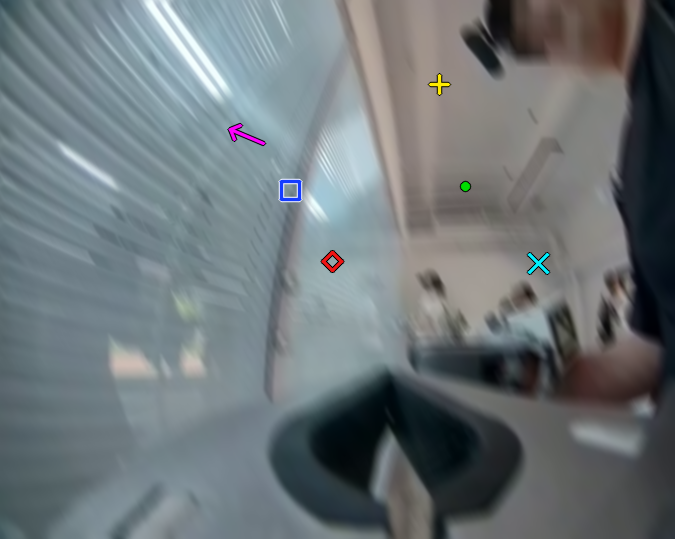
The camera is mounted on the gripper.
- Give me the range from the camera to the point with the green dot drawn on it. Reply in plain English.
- The camera sees the point with the green dot drawn on it at a depth of 286.2 centimeters.
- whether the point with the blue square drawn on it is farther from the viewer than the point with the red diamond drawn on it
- no
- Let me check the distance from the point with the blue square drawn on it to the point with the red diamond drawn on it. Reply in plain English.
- The segment joining the point with the blue square drawn on it and the point with the red diamond drawn on it has a length of 24.5 centimeters.
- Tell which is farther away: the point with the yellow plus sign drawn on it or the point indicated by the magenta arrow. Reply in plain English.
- Of the point with the yellow plus sign drawn on it and the point indicated by the magenta arrow, the one with the larger depth is the point with the yellow plus sign drawn on it.
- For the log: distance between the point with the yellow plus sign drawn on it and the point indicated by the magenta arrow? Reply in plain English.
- In the real scene, the point with the yellow plus sign drawn on it and the point indicated by the magenta arrow are separated by 250.8 centimeters, point to point.
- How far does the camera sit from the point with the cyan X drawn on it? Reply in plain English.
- The range from the camera to the point with the cyan X drawn on it is 270.9 centimeters.
